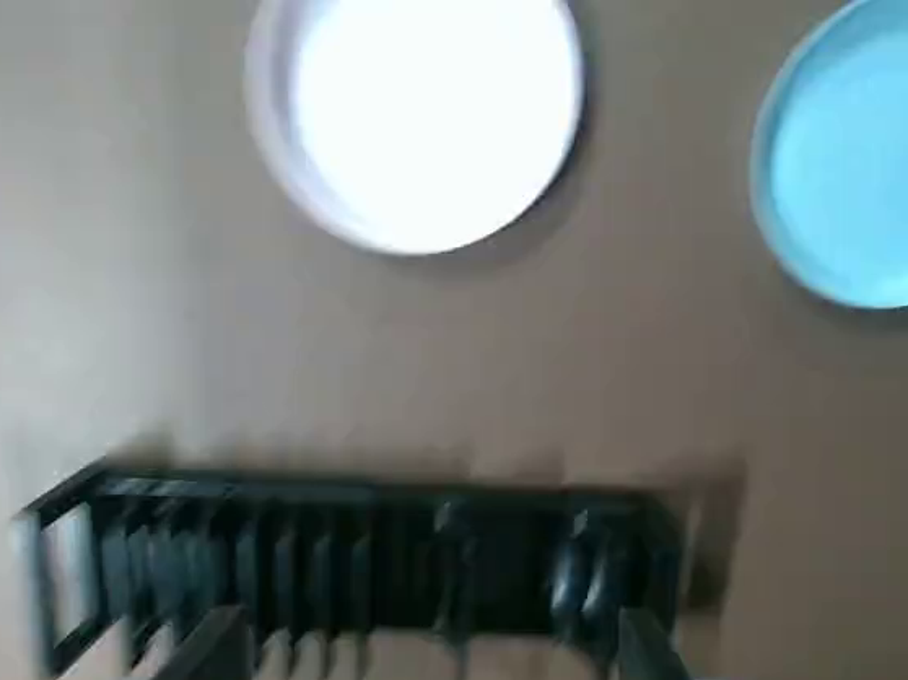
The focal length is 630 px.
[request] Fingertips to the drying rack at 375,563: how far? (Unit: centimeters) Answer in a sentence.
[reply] From the end effector fingertips to the drying rack at 375,563 it is 29.0 centimetres.
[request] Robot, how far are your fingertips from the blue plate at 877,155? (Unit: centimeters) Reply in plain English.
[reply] Distance from the fingertips to the blue plate at 877,155: 40.4 centimetres.
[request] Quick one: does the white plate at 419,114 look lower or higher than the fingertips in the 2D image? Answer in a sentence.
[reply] The white plate at 419,114 is higher in the 2D image.
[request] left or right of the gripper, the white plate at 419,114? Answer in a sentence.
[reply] To reach the white plate at 419,114, the hand has to go left.
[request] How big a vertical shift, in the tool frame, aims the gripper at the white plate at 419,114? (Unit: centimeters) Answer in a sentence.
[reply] In the gripper's frame, the white plate at 419,114 sits relative to its pointing line, up or down, at 19.6 centimetres up.
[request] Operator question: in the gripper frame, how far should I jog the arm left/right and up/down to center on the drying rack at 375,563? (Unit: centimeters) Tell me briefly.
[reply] You'd move 5.9 centimetres left and 9.4 centimetres down.
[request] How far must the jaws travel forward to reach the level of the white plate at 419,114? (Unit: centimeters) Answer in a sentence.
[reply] Measured along the approach axis, the fingertips are short of the white plate at 419,114 by 24.8 centimetres.
